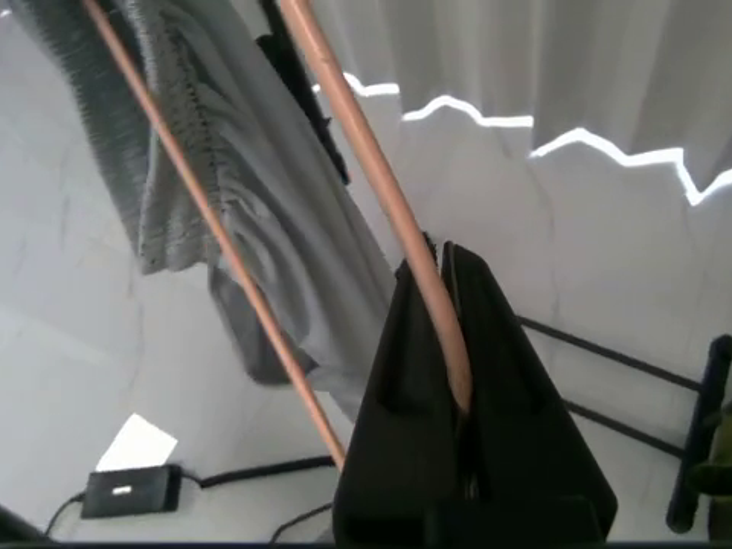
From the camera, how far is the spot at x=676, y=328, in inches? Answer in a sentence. Relative to the camera, the spot at x=676, y=328 sits at a depth of 41 inches.
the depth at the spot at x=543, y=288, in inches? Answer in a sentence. In this image, the depth of the spot at x=543, y=288 is roughly 46 inches.
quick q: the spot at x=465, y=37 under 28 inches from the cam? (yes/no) no
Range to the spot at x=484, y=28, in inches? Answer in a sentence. The spot at x=484, y=28 appears at a camera distance of 46 inches.
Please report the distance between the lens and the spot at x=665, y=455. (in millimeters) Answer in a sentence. From the viewpoint of this photo, the spot at x=665, y=455 is 933 millimeters away.
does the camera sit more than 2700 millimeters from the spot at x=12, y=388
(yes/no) no
